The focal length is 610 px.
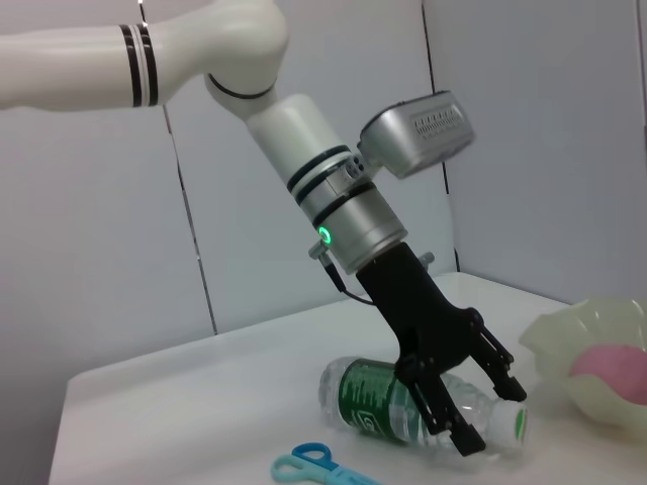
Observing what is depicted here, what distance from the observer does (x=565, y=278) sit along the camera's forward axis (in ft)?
2.50

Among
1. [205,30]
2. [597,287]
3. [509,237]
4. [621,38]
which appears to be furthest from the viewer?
[509,237]

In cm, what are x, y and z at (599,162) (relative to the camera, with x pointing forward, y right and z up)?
(66.4, 29.0, 8.8)

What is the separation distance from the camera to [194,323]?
90.5cm

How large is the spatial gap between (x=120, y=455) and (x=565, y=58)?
0.61 metres

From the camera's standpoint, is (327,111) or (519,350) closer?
(519,350)

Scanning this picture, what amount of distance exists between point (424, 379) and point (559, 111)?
1.417 ft

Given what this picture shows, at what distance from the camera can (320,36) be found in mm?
889

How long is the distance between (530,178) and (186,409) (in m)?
0.50

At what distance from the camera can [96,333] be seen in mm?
865

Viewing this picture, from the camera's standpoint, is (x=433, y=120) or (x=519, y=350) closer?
(x=433, y=120)

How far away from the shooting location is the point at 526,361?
629 mm

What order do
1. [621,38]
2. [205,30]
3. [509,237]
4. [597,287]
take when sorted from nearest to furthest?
[205,30] → [621,38] → [597,287] → [509,237]

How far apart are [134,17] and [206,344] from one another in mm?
451

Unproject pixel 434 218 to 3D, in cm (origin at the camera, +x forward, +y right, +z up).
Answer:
(99.6, 16.9, 4.1)

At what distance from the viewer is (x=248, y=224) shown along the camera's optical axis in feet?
2.98

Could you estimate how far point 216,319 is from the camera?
91.4 centimetres

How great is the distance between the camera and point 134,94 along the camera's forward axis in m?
0.42

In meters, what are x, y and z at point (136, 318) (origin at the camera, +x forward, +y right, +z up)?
(0.879, -0.277, -0.107)

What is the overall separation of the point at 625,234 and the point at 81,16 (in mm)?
708

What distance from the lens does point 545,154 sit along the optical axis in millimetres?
746

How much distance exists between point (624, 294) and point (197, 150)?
0.58 metres

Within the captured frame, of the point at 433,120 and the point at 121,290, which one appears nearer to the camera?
the point at 433,120
